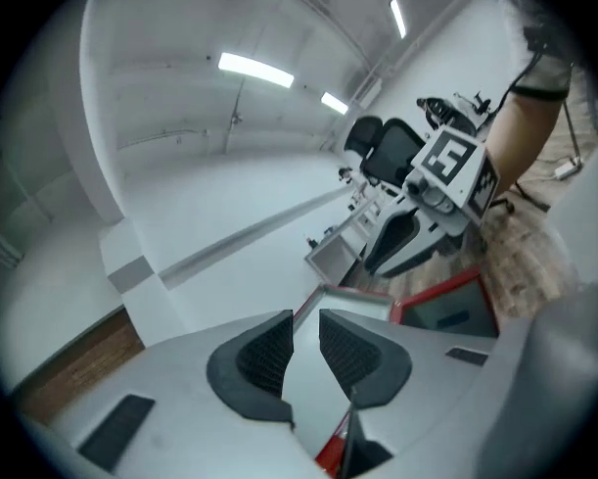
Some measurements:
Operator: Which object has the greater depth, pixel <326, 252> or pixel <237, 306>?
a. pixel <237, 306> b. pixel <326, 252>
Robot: b.
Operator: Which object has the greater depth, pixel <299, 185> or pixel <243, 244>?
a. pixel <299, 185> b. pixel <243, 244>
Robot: a.
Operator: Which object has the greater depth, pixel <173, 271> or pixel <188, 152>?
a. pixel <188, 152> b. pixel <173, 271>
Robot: a.
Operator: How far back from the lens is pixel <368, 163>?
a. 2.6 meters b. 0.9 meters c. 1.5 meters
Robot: b.
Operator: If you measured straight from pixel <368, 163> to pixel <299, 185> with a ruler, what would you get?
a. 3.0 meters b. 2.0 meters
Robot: b.
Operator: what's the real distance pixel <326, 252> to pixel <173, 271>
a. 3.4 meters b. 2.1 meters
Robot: b.
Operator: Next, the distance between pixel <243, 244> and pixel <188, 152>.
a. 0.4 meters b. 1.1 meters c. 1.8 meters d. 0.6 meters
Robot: c.
